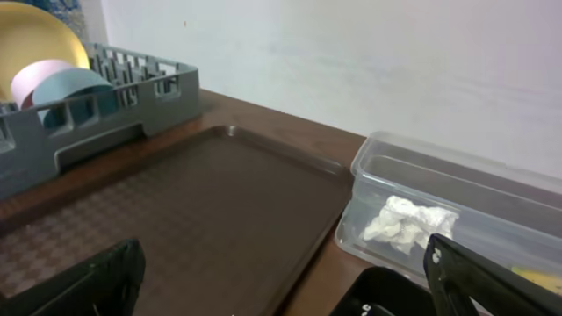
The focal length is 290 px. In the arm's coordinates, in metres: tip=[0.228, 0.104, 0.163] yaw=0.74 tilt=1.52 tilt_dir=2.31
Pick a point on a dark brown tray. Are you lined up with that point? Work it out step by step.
Dark brown tray: pixel (229, 207)
Where the gripper would land if it went straight down: below the image
Error right in the image ≈ -0.055 m
Error up in the image ≈ 0.230 m
Image right, in the arm's axes = (cos(yaw), sin(yaw)) = (cos(0.74), sin(0.74)) = (0.738, 0.674)
Image up, in the arm's axes = (-sin(yaw), cos(yaw)) = (-0.674, 0.738)
Move = error right × image right + error up × image up = -0.055 × (0.738, 0.674) + 0.230 × (-0.674, 0.738) = (-0.196, 0.133) m
New position = tip + move = (0.228, 0.104) + (-0.196, 0.133) = (0.032, 0.237) m
Distance to move = √((-0.196)² + 0.133²) = 0.237 m
Lined up (within 0.02 m)? 0.237 ≥ 0.02, so no
